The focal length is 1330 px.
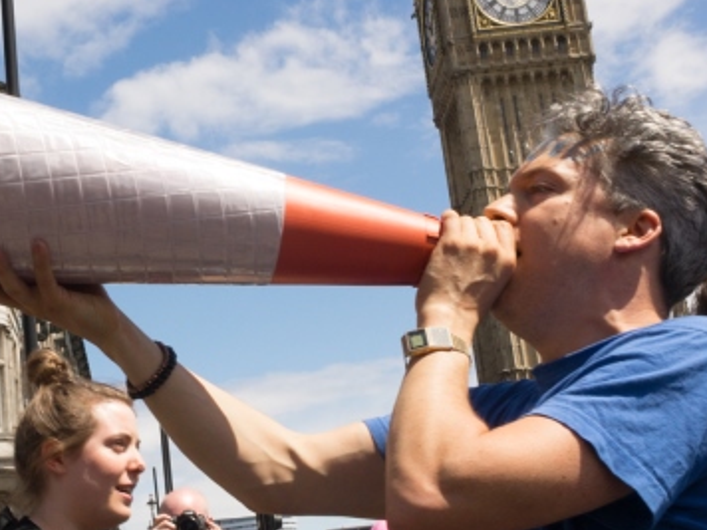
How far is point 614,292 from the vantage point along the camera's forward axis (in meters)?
1.94

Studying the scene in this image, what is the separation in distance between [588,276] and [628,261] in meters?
0.06

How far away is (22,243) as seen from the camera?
190 cm

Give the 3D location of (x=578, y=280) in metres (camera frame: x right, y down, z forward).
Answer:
(0.32, 0.02, 1.94)

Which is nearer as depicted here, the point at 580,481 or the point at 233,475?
the point at 580,481

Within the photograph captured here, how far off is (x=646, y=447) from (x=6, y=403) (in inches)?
1313

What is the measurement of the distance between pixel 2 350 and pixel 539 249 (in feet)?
111

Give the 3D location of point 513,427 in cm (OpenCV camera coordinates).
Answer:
(20, 20, 170)

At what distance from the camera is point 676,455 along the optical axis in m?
1.72

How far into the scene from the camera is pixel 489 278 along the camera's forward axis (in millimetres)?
1898

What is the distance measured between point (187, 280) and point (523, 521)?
0.63 meters

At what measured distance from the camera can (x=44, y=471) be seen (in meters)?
3.01

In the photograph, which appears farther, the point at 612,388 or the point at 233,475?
the point at 233,475

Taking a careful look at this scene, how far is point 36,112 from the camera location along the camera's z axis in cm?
191

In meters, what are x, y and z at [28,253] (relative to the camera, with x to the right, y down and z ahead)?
(-0.47, -0.02, 1.91)

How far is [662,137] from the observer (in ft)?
6.61

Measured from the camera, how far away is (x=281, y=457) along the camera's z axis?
222 centimetres

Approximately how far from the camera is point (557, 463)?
1.67 metres

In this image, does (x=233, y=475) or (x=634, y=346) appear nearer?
(x=634, y=346)

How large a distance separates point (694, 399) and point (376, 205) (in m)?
0.52

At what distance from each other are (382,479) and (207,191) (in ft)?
2.08
